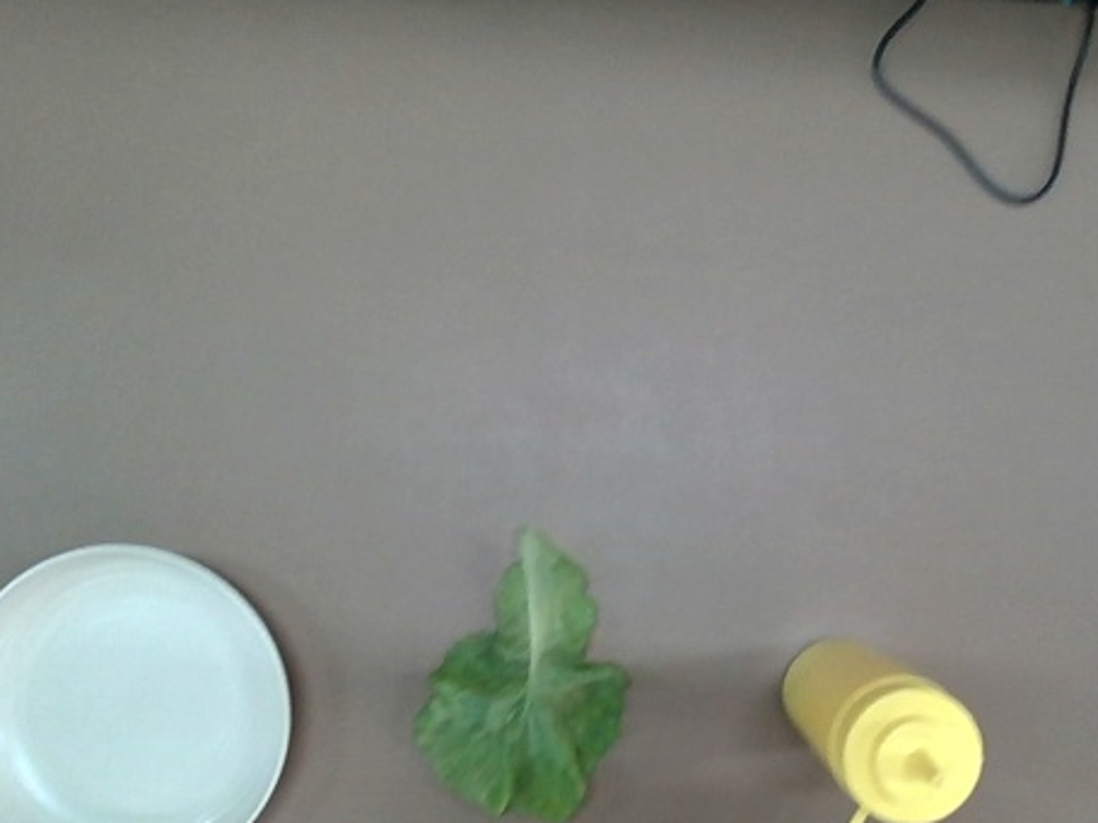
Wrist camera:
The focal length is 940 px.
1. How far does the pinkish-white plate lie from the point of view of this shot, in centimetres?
56.1 cm
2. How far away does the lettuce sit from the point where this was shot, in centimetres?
55.1 cm
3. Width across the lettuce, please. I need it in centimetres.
11.1 cm
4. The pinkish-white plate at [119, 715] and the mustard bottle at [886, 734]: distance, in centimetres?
45.0 cm
